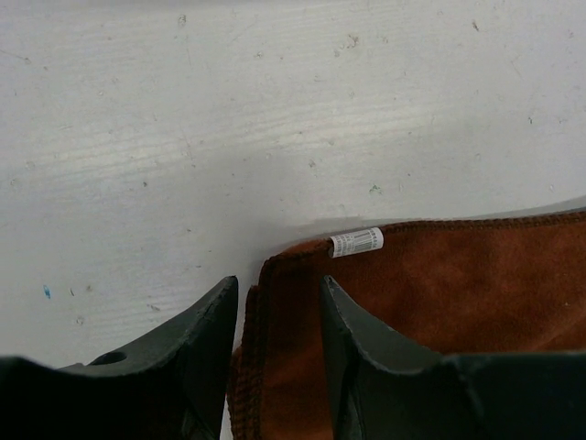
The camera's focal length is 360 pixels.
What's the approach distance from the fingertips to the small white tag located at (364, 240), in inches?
Approx. 0.9 in
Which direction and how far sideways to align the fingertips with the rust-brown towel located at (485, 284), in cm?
10.0 cm right
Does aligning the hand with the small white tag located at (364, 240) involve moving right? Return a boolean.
True
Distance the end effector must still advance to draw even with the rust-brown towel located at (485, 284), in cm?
Approx. 1.2 cm
